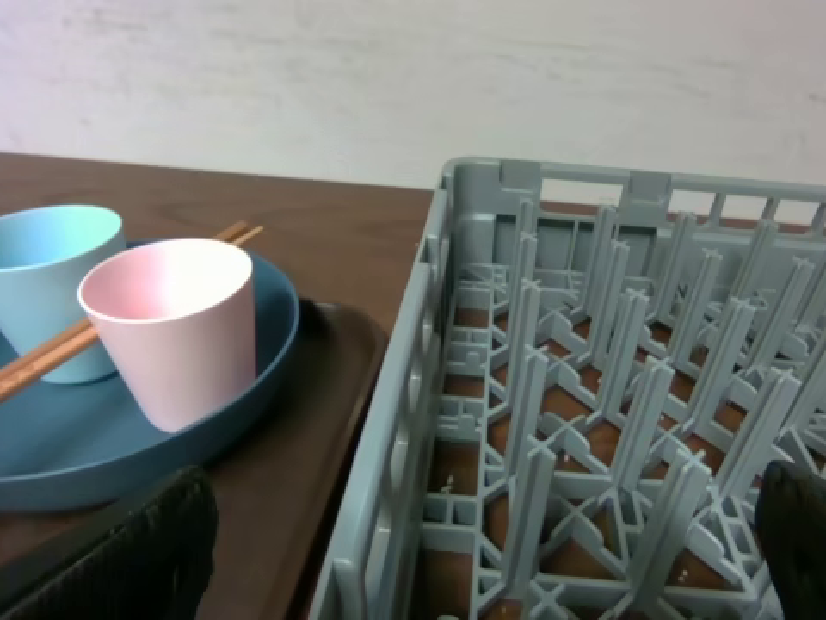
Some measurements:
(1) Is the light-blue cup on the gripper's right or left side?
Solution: Left.
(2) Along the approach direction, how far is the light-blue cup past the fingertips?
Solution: About 0.228 metres.
